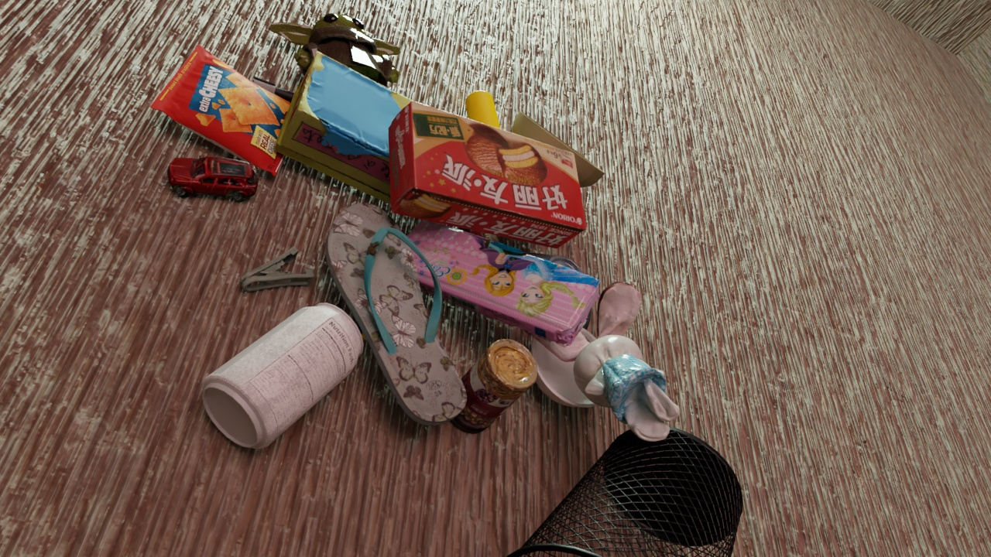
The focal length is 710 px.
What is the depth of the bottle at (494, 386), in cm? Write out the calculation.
Endpoints: (452, 423), (527, 348)
True span: about 10.8 cm
Apparent span = sqrt((527 - 452)^2 + (423 - 348)^2) = 106 px
Depth = focal length * true span / apparent span = 710 * 10.8 / 106 = 72.3 cm
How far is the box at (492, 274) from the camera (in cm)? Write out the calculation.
Endpoints: (408, 234), (593, 307)
True span: about 22.1 cm
Apparent span = sqrt((593 - 408)^2 + (307 - 234)^2) = 199 px
Depth = focal length * true span / apparent span = 710 * 22.1 / 199 = 78.8 cm
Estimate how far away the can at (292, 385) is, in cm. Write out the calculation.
Endpoints: (215, 425), (355, 323)
True span: about 15.7 cm
Apparent span = sqrt((355 - 215)^2 + (425 - 323)^2) = 173 px
Depth = focal length * true span / apparent span = 710 * 15.7 / 173 = 64.4 cm
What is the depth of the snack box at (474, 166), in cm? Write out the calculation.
Endpoints: (388, 156), (583, 205)
True span: about 23.5 cm
Apparent span = sqrt((583 - 388)^2 + (205 - 156)^2) = 201 px
Depth = focal length * true span / apparent span = 710 * 23.5 / 201 = 83.0 cm
